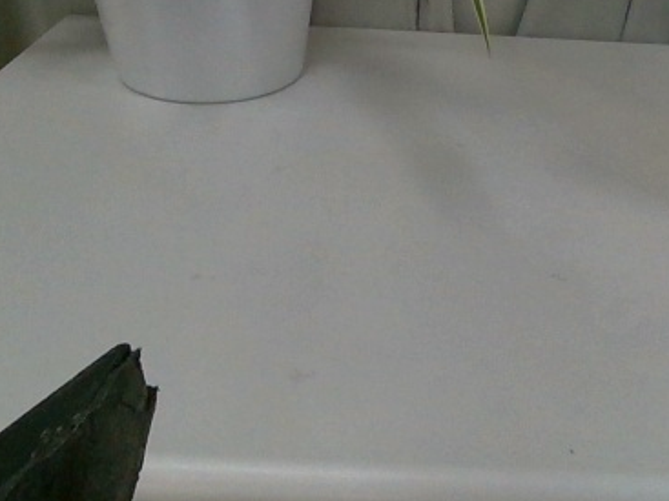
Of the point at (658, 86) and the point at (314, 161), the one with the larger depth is the point at (658, 86).
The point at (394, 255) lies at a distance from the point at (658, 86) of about 32.4 centimeters.
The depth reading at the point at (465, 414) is 28.5 centimeters.
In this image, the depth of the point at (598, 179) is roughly 44.2 centimeters.
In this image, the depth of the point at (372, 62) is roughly 58.2 centimeters.
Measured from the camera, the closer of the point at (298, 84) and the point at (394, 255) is the point at (394, 255).
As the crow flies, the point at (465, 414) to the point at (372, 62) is 36.7 centimeters.
